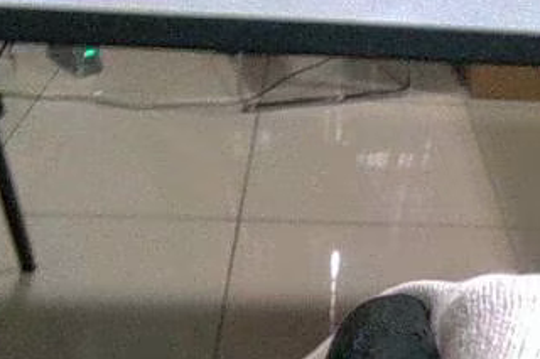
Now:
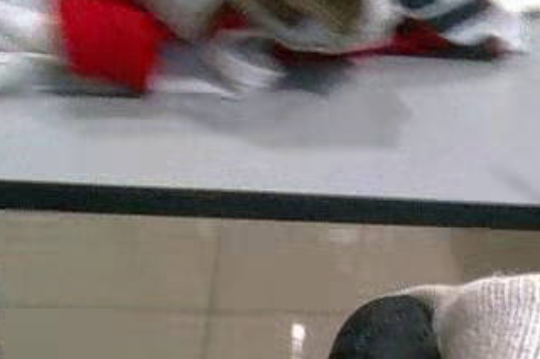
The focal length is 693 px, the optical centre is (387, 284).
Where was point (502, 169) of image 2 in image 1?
[482, 5]
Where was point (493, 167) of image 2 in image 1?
[474, 4]
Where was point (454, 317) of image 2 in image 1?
on the gripper
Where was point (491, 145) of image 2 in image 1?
out of view
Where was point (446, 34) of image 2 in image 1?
out of view
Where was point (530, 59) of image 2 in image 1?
out of view
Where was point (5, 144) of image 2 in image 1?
out of view
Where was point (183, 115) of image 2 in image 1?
out of view
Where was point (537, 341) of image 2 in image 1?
on the gripper
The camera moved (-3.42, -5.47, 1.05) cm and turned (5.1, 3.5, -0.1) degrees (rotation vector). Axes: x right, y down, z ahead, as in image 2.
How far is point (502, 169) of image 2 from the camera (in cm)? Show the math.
Match in image 1: (482, 5)
Lens distortion: small
Corrected for the turn = (482, 5) rotated by (-5.1, -3.5, 0.1) degrees = (437, 76)
Shift in y = 76 - 169 = -93 px
Pixels from centre = 76 - 284 = -208 px
Depth = (focal length * move down - pixels from centre * move ahead) / shift = (693 * (-5.47) - (-208) * 1.05) / (-93) = (-3790.71 - (-218.4)) / (-93) = -3572.31 / (-93) = 38.4 cm
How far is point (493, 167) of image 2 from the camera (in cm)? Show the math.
Match in image 1: (474, 4)
Lens distortion: small
Corrected for the turn = (474, 4) rotated by (-5.1, -3.5, 0.1) degrees = (430, 75)
Shift in y = 75 - 167 = -92 px
Pixels from centre = 75 - 284 = -209 px
Depth = (focal length * move down - pixels from centre * move ahead) / shift = (693 * (-5.47) - (-209) * 1.05) / (-92) = (-3790.71 - (-219.45)) / (-92) = -3571.26 / (-92) = 38.8 cm
